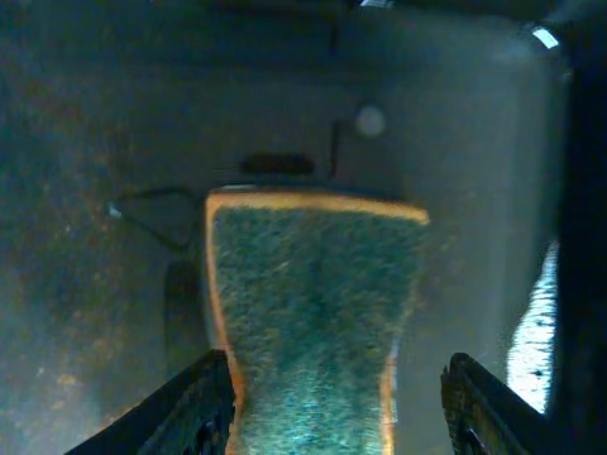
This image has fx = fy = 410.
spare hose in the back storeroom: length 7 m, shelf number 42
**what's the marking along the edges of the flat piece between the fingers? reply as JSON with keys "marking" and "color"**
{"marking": "border", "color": "orange"}

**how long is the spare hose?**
7 m

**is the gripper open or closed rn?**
open

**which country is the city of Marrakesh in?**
Morocco

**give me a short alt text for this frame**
Gripper over a flat piece on a dark surface

**What distance separates the point seen at column 57, row 190 from the camera? Answer in centimeters.**
11.5 centimetres.

